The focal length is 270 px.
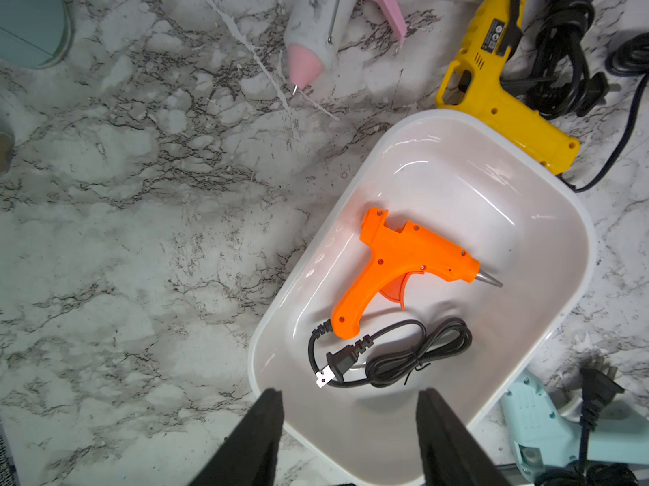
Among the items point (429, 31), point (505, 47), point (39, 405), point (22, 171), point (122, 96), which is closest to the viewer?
point (505, 47)

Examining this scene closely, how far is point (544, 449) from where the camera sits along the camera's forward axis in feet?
0.706

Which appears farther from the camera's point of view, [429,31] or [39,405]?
[39,405]

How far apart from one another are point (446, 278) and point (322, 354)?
5.20 inches

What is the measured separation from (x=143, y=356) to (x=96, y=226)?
13.1 cm

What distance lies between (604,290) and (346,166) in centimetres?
24.3

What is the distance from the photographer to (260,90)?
0.811 feet

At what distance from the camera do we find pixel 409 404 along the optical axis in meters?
0.248

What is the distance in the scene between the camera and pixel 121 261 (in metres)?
0.286

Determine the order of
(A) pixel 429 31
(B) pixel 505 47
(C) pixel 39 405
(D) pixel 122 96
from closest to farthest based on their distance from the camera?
(B) pixel 505 47
(A) pixel 429 31
(D) pixel 122 96
(C) pixel 39 405

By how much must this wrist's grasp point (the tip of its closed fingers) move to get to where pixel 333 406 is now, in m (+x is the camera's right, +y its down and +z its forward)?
(0.002, 0.092, 0.160)

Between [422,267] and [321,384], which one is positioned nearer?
[422,267]

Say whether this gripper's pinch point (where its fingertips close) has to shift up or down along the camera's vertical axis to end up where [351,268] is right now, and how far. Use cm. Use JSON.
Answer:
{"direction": "up", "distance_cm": 3.0}

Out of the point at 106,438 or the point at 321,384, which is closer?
the point at 321,384

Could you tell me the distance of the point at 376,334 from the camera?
228 mm

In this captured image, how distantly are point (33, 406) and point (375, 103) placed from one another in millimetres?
465

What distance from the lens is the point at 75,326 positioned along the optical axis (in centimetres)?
30.1

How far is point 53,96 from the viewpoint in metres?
0.281

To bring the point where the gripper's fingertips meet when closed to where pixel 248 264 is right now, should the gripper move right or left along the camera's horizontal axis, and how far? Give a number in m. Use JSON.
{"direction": "left", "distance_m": 0.078}

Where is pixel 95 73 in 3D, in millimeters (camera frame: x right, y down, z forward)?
(-210, -147, 271)

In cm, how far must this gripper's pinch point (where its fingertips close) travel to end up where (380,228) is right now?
14.2

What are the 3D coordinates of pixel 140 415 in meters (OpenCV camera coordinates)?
(-0.192, 0.170, 0.298)

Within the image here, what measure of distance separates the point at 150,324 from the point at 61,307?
0.327 feet

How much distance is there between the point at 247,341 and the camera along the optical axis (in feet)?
0.888

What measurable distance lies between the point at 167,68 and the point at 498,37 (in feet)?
0.897

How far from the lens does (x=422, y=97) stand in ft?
0.736

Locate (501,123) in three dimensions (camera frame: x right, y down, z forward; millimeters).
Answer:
(131, -83, 193)
